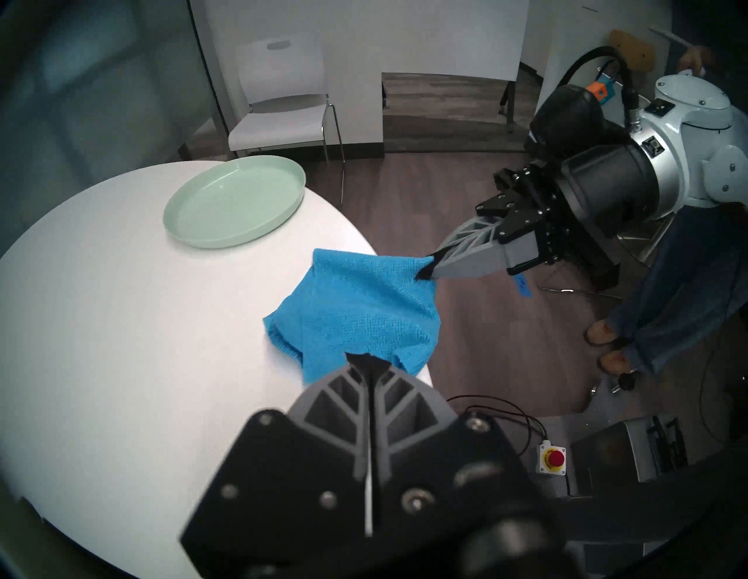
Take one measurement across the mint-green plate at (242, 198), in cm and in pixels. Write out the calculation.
Physical span: about 18.3 cm
Opposite edges: (166, 228), (305, 176)
Span in pixels = sqrt((305 - 166)^2 + (228 - 176)^2) = 148 px
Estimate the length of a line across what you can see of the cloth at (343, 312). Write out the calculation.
Physical span: about 14.1 cm
Opposite edges: (263, 320), (435, 305)
Span in pixels = sqrt((435 - 263)^2 + (320 - 305)^2) = 173 px
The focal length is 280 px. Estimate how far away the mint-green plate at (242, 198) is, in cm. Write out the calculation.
Depth = focal length * physical span / span in pixels = 280 * 18.3 / 148 = 34.6 cm
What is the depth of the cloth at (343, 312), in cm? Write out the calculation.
Depth = focal length * physical span / span in pixels = 280 * 14.1 / 173 = 22.8 cm
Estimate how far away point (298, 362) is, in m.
0.220
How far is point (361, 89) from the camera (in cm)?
161.5
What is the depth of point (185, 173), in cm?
43.1
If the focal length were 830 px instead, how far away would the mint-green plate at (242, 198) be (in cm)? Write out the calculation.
Depth = focal length * physical span / span in pixels = 830 * 18.3 / 148 = 102.6 cm
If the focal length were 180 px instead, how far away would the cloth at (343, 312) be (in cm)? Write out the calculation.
Depth = focal length * physical span / span in pixels = 180 * 14.1 / 173 = 14.7 cm
